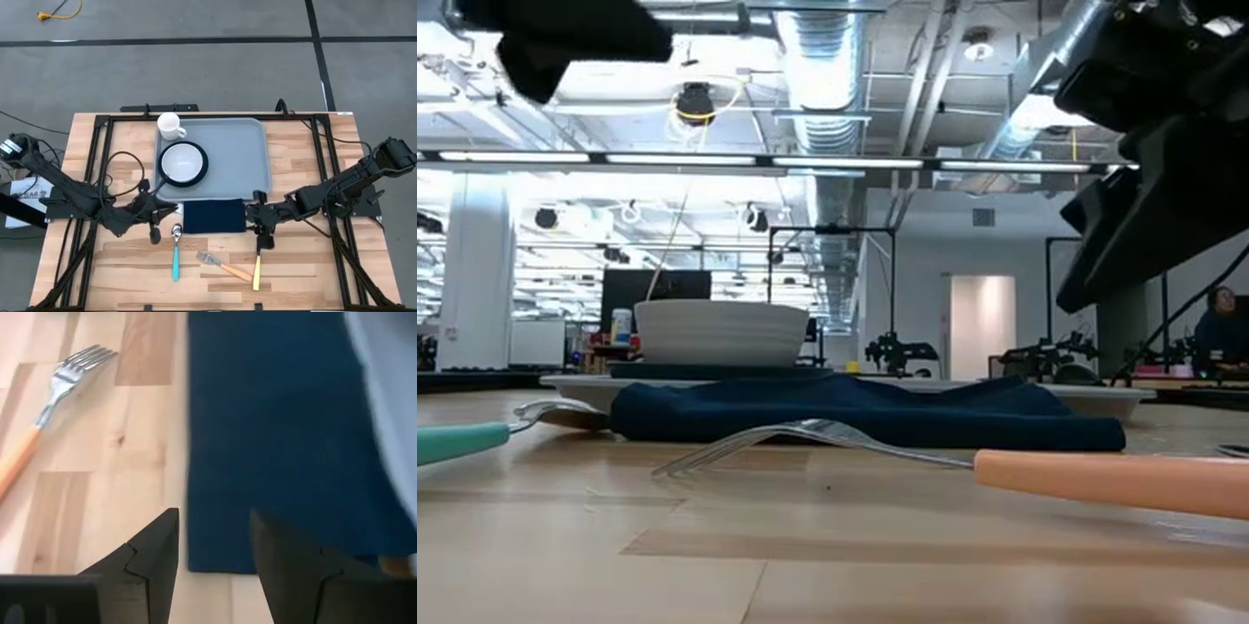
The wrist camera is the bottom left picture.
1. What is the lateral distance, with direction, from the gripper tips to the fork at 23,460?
That's 12.6 cm to the left.
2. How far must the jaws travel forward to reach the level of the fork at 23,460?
9.1 cm.
